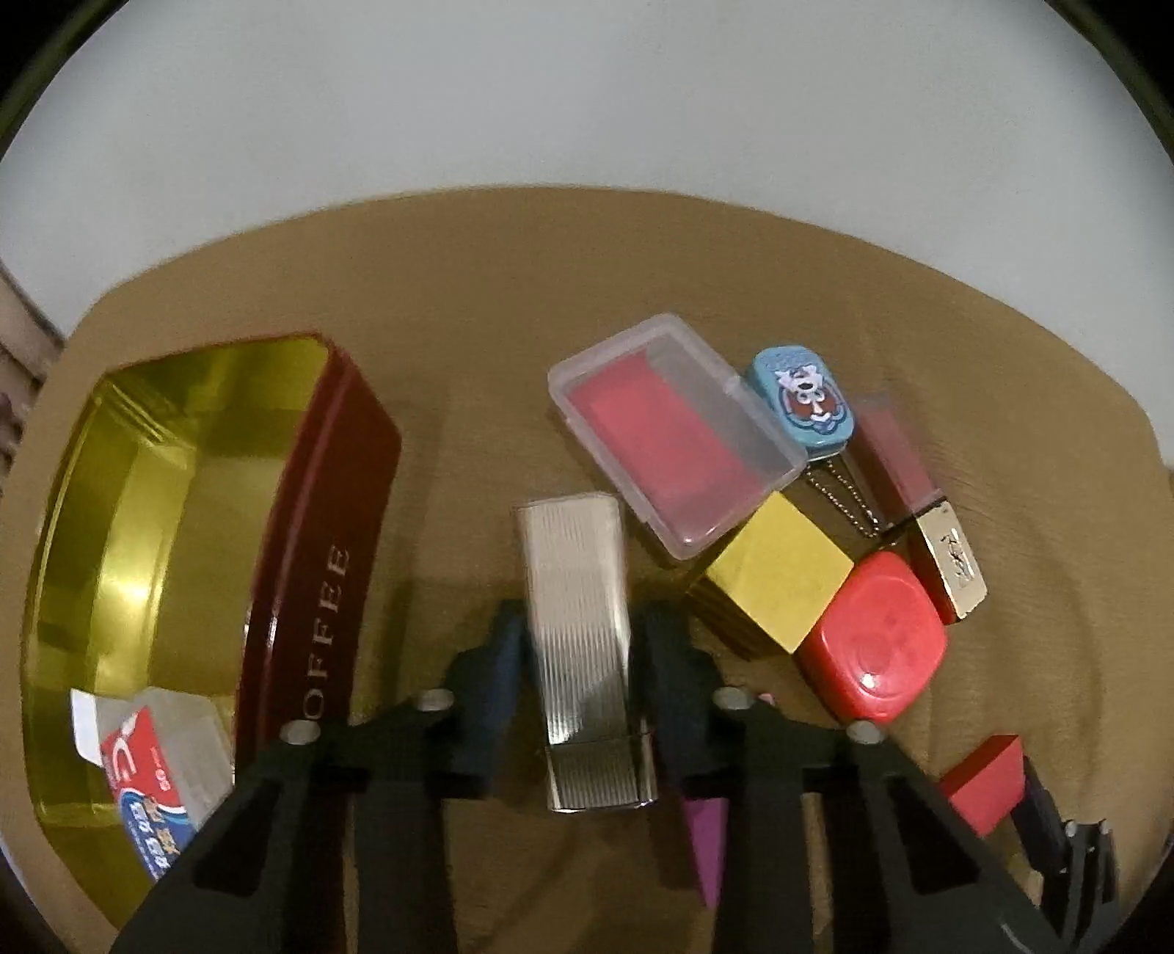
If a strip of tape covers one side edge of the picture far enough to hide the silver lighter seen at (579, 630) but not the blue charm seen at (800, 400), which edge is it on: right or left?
left
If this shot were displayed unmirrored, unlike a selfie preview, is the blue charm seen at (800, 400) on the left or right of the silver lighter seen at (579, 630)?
right
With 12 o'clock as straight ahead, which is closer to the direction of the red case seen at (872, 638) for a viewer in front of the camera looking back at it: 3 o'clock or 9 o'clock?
9 o'clock
